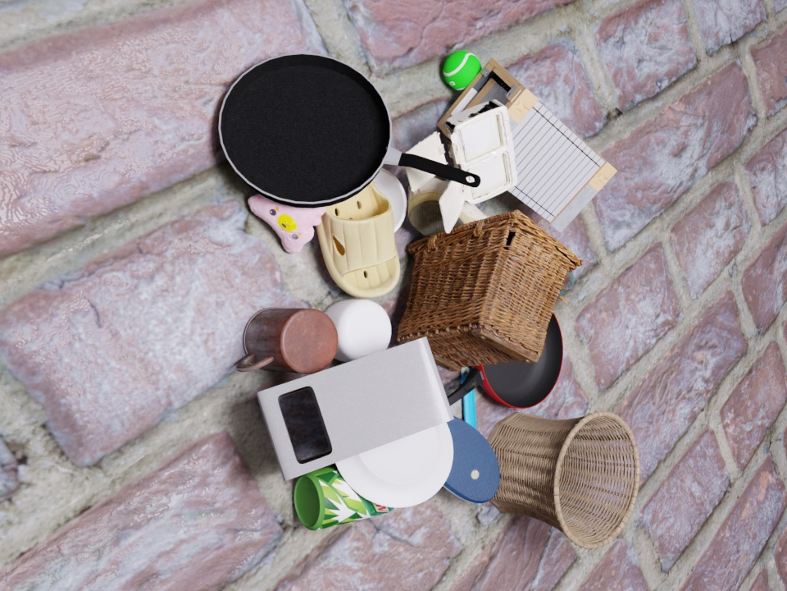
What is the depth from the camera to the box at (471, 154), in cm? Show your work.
Opposite edges: (452, 113), (452, 228)
Actual span parallel to the image plane ~ 17.1 cm
Span in pixels = 228 - 113 = 115 px
Focal length ~ 750 px
Distance from the camera = focal length * actual span / span in pixels = 750 * 17.1 / 115 = 111.5 cm
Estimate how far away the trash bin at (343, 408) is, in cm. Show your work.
Opposite edges: (269, 434), (440, 377)
Actual span parallel to the image plane ~ 24.4 cm
Span in pixels = sqrt((440 - 269)**2 + (434 - 377)**2) = 180 px
Distance from the camera = focal length * actual span / span in pixels = 750 * 24.4 / 180 = 101.7 cm
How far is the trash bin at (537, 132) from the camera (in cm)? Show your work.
Opposite edges: (463, 91), (588, 203)
Actual span parallel to the image plane ~ 28.4 cm
Span in pixels = sqrt((588 - 463)**2 + (203 - 91)**2) = 168 px
Distance from the camera = focal length * actual span / span in pixels = 750 * 28.4 / 168 = 126.8 cm
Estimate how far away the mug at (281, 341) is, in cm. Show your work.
Opposite edges: (242, 337), (338, 343)
Actual span parallel to the image plane ~ 12.8 cm
Span in pixels = sqrt((338 - 242)**2 + (343 - 337)**2) = 96 px
Distance from the camera = focal length * actual span / span in pixels = 750 * 12.8 / 96 = 100.0 cm
